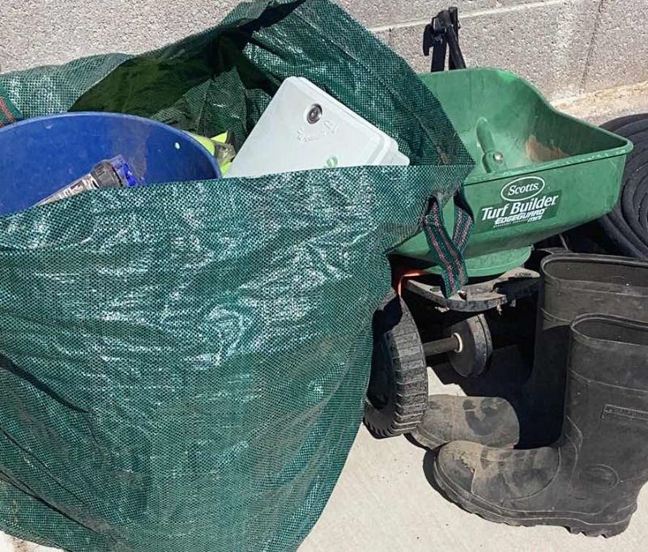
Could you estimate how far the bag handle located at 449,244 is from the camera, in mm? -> ~1530 mm
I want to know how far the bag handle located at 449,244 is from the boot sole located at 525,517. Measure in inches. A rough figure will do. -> ~20 in
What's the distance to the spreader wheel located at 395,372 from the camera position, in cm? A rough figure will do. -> ~178 cm
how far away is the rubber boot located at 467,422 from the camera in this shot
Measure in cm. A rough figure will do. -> ~186 cm
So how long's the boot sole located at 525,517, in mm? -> ~298 mm
